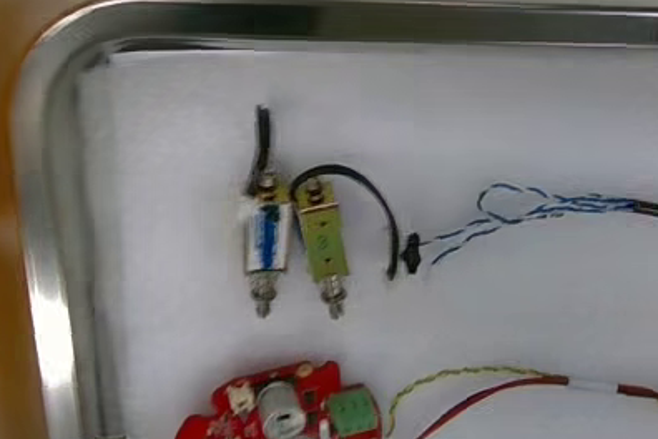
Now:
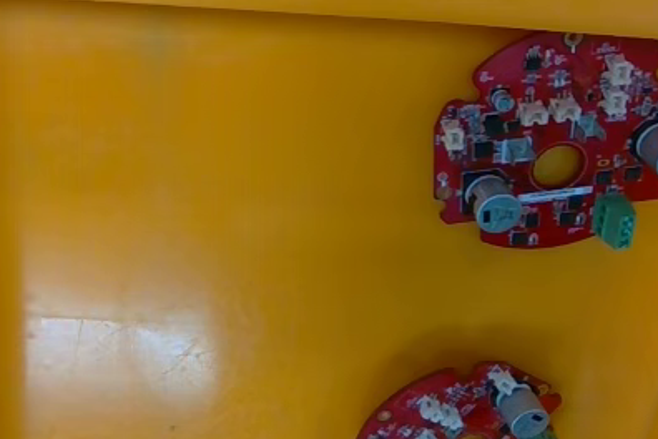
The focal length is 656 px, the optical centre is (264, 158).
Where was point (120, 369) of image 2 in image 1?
out of view
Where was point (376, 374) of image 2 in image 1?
out of view
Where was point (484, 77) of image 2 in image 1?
out of view
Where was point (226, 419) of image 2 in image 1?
out of view
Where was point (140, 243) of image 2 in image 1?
out of view
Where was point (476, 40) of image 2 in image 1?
out of view
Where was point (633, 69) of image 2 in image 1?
out of view
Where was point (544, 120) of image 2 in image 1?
out of view
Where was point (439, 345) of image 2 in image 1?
out of view
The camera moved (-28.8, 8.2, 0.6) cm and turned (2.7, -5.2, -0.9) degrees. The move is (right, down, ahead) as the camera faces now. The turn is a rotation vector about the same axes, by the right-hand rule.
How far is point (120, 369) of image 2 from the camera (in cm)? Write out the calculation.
Same point in image 1: out of view, so can't triangulate
Estimated depth ≈ 27.7 cm
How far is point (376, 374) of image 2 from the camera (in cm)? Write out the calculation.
Same point in image 1: out of view, so can't triangulate
Estimated depth ≈ 27.9 cm
